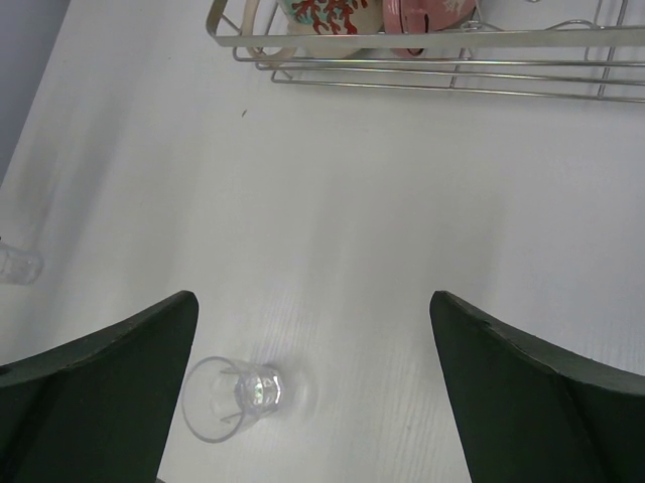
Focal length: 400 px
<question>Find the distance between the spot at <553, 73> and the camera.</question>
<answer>The depth is 32.1 centimetres.</answer>
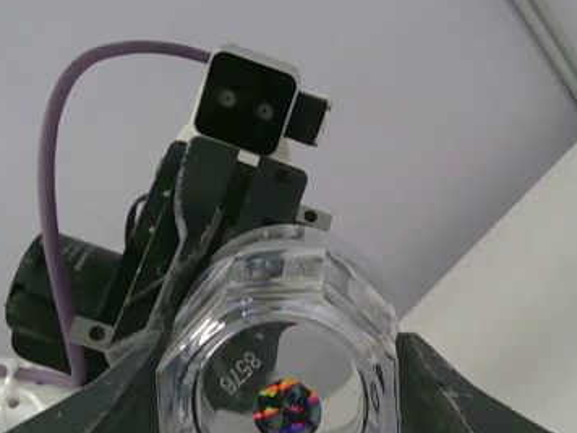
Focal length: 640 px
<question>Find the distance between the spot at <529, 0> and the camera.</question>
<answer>The depth is 82.3 centimetres.</answer>
